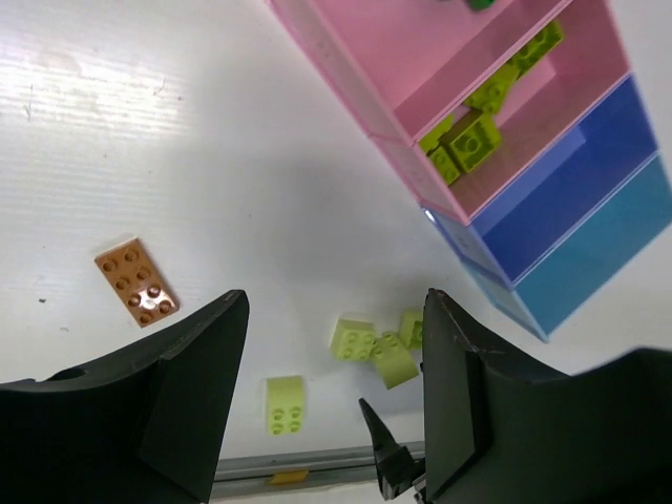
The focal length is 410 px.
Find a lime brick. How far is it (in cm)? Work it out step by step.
Location: (284, 391)
Edge pixels: (285, 377), (285, 433)
Size in pixels = 433 − 377 = 56 px
True size ≈ 5.1 cm
Depth = focal length × true size ÷ size in pixels = 410 × 5.1 ÷ 56 = 37.3 cm
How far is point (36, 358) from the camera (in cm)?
30.8
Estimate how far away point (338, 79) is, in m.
0.282
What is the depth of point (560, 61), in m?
0.339
